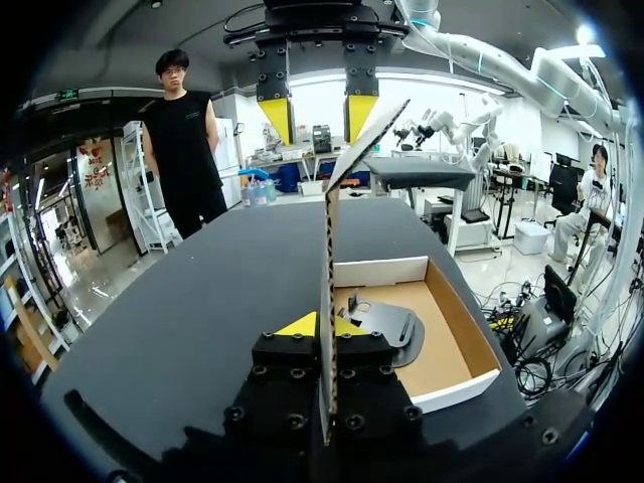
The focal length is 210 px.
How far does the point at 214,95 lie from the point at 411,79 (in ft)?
14.860

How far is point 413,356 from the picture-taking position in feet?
0.554

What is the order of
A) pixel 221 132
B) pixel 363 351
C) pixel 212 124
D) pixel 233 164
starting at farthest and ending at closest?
pixel 233 164, pixel 221 132, pixel 212 124, pixel 363 351

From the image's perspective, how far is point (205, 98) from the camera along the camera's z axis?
0.906 m

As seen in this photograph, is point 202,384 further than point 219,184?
No

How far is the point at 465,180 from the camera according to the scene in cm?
117.7

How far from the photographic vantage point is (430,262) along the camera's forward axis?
26.7 centimetres

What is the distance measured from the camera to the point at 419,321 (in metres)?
0.203

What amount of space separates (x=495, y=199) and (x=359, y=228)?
3.769 m

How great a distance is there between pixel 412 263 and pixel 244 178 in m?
4.585

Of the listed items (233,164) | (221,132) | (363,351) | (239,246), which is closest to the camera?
(363,351)

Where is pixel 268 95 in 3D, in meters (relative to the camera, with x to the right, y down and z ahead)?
(-0.037, -0.094, 0.116)

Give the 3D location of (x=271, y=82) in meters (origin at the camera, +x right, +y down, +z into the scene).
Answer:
(-0.035, -0.104, 0.113)

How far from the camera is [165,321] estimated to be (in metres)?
0.243

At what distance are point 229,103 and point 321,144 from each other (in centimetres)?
239.7

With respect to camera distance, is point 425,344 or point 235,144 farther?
point 235,144

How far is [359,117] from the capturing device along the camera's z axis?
118 millimetres

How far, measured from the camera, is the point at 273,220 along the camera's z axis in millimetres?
602

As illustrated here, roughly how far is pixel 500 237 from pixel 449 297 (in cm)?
225.0

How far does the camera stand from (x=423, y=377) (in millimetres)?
142

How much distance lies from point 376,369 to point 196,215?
1322mm

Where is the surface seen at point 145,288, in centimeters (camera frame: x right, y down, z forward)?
(-38.2, 11.1, 32.5)

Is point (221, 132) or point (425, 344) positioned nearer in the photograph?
point (425, 344)
